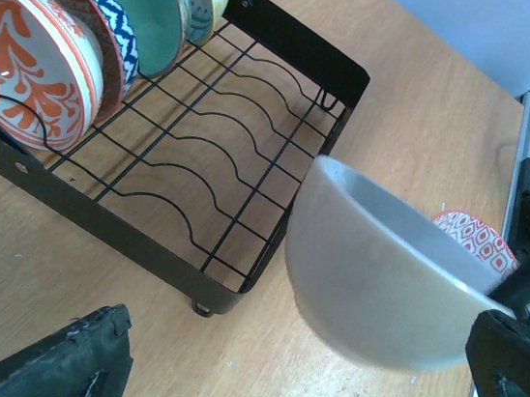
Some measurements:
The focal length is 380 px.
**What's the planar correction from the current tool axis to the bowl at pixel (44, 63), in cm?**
In the end effector's frame, pointing the fingers straight at the bowl at pixel (44, 63) calls for a shift of 18.9 cm to the left and 4.0 cm up.

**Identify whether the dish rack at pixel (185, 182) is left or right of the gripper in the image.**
The answer is left.

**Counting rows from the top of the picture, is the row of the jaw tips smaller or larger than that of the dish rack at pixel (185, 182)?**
The row number is larger for the jaw tips.

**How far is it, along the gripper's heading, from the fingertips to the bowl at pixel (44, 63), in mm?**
Still 216 mm.

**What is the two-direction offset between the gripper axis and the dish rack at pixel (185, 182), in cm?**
Shift 10.0 cm to the left and 5.8 cm down.

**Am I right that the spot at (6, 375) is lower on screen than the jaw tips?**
Yes.

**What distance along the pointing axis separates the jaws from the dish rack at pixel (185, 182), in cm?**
Still 22.4 cm.

